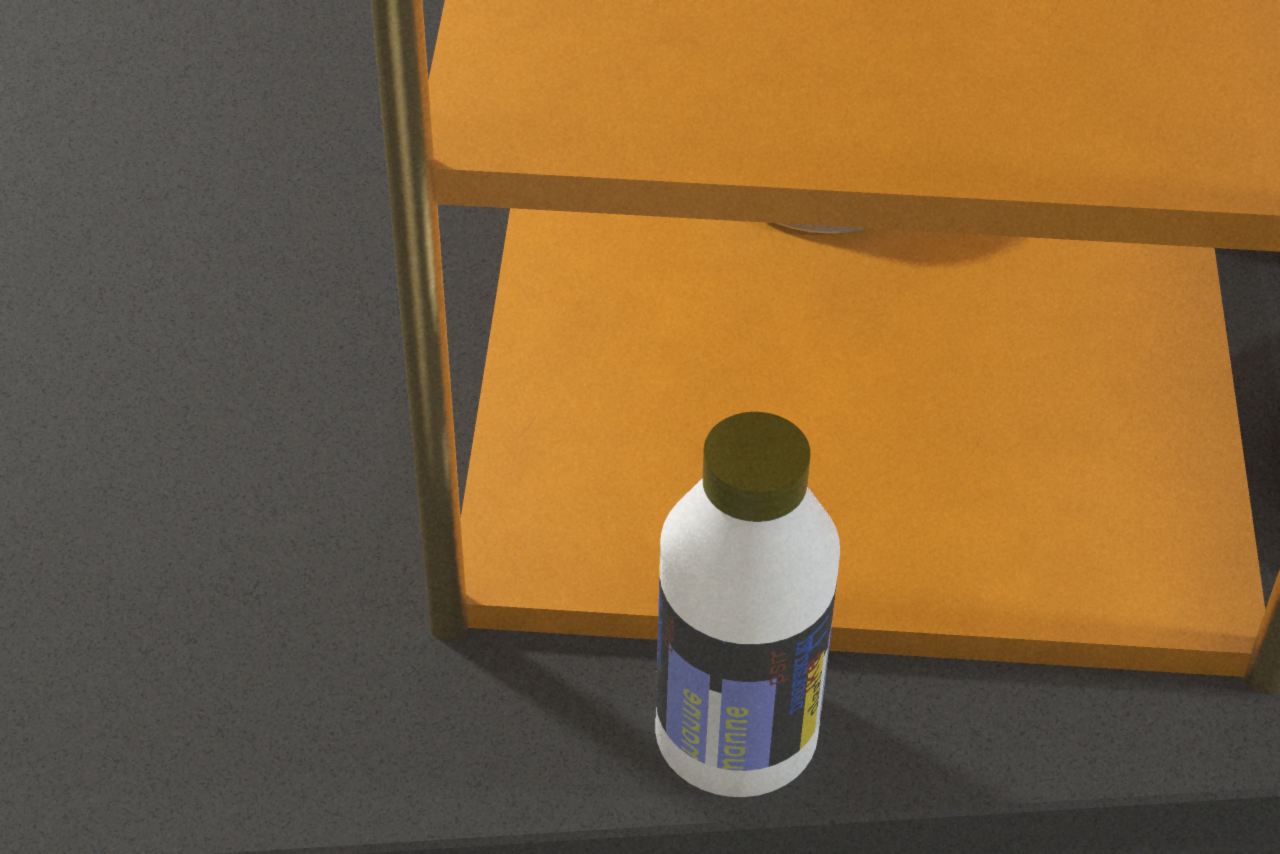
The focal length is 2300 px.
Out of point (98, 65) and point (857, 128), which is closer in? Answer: point (857, 128)
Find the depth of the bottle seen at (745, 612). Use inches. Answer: 25.8
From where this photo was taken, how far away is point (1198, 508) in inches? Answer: 31.2
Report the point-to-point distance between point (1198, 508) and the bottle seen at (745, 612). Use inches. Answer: 8.4
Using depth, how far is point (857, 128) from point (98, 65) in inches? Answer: 17.6
